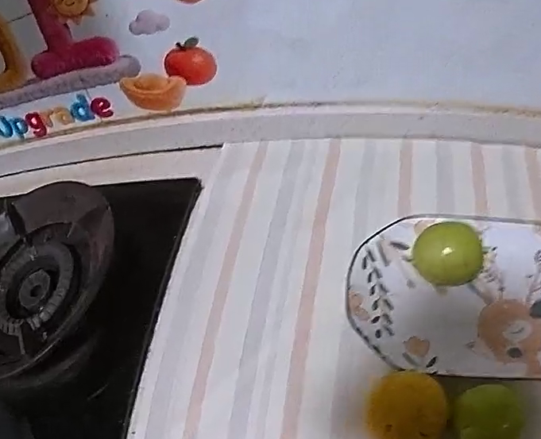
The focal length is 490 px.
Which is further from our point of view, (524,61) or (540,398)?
(524,61)

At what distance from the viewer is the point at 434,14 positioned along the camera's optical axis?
0.432 m

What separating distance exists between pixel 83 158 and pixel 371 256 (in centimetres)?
44.7

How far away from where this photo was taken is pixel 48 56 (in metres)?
0.549

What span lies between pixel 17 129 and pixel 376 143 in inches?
20.37

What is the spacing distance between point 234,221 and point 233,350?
150mm

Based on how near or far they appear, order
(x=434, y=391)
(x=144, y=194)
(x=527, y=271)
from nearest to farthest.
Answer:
(x=434, y=391) < (x=527, y=271) < (x=144, y=194)

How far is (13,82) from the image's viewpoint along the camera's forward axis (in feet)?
1.925

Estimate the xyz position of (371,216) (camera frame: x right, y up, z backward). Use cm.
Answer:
(10.1, 0.4, -48.4)

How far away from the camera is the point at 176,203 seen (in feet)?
1.816

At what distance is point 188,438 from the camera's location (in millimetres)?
376

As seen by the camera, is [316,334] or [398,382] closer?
[398,382]

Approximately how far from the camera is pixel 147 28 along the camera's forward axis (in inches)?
19.90

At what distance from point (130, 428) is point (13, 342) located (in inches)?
6.74

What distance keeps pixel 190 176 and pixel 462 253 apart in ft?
1.110

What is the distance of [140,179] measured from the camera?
603 millimetres

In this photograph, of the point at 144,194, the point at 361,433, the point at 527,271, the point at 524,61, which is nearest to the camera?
the point at 361,433

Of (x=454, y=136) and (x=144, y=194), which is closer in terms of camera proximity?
(x=454, y=136)

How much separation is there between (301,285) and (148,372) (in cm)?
16.5

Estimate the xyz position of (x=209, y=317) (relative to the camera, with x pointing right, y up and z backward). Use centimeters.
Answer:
(-5.9, -9.0, -44.8)

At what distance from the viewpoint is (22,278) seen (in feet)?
1.699

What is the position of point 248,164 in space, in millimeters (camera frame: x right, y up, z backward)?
(-27, 64, -572)

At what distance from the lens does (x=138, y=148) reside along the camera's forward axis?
63.5cm
